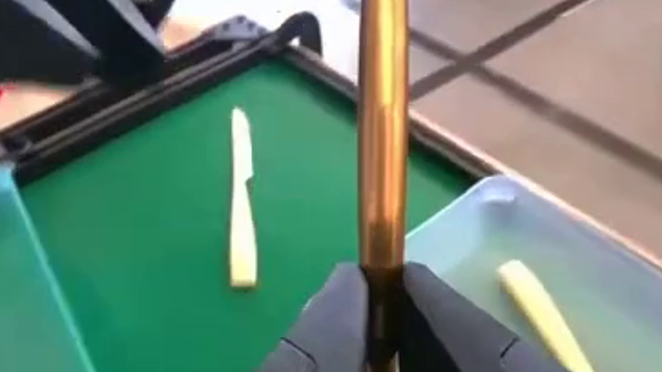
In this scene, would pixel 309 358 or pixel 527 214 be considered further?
pixel 527 214

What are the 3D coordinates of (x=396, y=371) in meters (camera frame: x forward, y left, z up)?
(0.098, -0.011, -0.031)

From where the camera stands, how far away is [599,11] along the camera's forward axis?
92.59 inches

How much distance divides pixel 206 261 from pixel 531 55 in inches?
77.70

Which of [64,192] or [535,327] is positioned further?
[64,192]

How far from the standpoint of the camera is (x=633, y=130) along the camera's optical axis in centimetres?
182.1

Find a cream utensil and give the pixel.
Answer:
(241, 203)

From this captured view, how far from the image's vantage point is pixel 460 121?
1938mm

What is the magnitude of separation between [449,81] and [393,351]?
6.830 feet

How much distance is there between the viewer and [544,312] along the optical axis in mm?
390

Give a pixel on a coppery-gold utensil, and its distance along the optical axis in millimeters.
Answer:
(383, 108), 100 millimeters

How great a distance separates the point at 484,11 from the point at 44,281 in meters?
2.277

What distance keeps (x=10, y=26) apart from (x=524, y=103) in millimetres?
1984

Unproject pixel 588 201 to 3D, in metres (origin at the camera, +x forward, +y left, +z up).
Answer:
(1.630, -0.709, -0.043)

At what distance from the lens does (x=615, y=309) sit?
38.3 centimetres

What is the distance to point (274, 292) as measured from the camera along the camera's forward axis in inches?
17.17

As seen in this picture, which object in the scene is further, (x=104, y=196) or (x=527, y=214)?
(x=104, y=196)

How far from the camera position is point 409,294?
0.301ft

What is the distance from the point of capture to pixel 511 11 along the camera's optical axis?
2.403 metres
